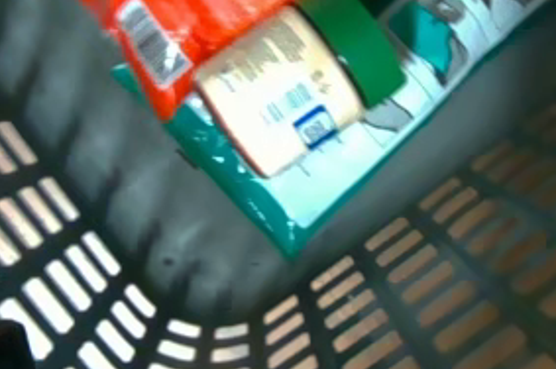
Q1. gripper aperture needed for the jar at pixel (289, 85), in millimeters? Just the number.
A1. 83

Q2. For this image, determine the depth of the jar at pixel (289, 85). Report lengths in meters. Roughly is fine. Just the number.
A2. 0.28

